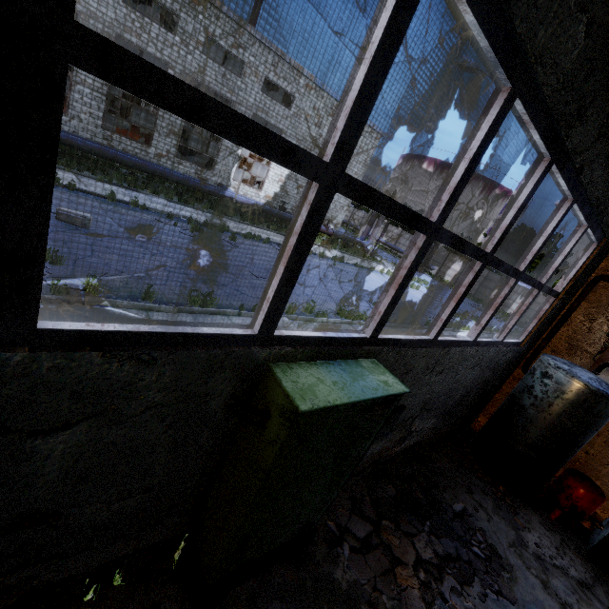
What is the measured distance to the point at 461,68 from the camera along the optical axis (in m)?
11.6

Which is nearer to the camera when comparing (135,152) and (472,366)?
(472,366)

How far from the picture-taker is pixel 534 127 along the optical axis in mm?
2641

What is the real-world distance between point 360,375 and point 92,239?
375 inches

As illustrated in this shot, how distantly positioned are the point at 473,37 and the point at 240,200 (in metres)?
21.1

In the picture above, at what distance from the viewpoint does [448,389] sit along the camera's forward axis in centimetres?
523

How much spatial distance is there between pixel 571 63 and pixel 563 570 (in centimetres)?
713

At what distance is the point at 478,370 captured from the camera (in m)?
5.62

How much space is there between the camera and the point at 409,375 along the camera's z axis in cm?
395

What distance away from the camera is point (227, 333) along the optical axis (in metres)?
1.99

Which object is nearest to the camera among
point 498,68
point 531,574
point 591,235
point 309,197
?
point 309,197

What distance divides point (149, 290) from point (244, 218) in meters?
14.7

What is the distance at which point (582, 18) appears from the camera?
7.20 feet

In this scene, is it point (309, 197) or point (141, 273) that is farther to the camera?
point (141, 273)

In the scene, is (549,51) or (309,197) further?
(549,51)

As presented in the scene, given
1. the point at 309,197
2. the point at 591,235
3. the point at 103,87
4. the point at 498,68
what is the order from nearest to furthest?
the point at 309,197, the point at 498,68, the point at 591,235, the point at 103,87

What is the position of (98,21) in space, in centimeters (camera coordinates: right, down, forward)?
(-1124, -1544, 1661)

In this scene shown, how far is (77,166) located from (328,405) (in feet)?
64.3

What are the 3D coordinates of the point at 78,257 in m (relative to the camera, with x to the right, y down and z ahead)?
(-5.63, -1.17, 7.59)

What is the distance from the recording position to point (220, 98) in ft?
120

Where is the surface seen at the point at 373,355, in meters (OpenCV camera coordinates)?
(0.71, 0.52, 3.14)

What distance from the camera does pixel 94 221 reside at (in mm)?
10211

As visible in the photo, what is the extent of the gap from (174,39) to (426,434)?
81.5ft
